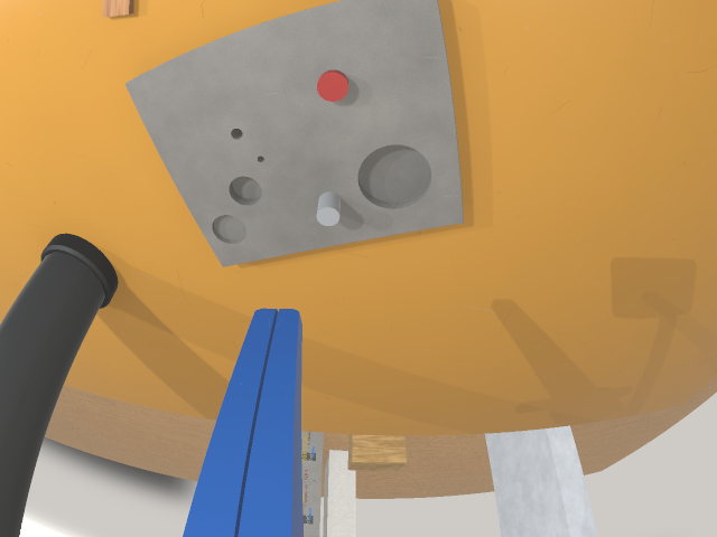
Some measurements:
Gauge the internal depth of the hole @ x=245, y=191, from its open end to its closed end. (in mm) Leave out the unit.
9
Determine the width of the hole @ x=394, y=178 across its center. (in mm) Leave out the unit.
48
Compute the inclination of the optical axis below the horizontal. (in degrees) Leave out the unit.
47
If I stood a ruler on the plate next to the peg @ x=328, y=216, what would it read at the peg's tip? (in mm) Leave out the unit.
19
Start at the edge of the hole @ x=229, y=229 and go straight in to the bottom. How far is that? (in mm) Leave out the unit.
5
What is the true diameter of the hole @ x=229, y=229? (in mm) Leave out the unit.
27
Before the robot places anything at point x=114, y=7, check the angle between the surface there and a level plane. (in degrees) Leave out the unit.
0
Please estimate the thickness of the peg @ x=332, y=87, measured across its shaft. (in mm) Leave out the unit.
17
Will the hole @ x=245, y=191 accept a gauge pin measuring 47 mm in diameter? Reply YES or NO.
NO.
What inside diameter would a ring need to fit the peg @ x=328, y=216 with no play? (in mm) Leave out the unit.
15
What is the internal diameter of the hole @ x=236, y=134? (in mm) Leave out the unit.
8
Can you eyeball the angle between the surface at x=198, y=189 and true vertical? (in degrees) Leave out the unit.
90
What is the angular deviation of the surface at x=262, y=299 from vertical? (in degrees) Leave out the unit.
90
